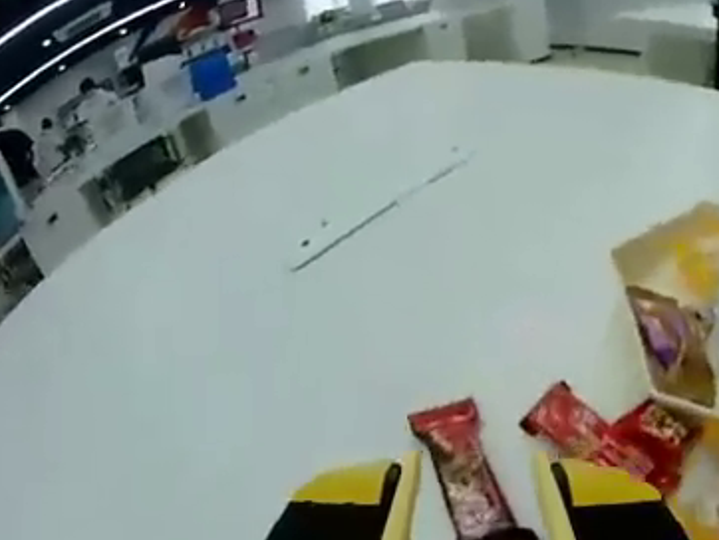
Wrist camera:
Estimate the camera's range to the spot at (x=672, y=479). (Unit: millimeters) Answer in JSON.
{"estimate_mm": 134}
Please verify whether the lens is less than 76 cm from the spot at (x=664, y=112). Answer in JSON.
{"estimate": true}
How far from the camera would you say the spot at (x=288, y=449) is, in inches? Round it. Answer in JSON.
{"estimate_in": 9}
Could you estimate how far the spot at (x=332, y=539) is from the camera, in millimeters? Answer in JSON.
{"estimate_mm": 73}
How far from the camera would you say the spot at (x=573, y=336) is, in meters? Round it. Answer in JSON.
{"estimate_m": 0.23}
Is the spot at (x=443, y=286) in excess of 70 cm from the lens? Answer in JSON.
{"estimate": false}
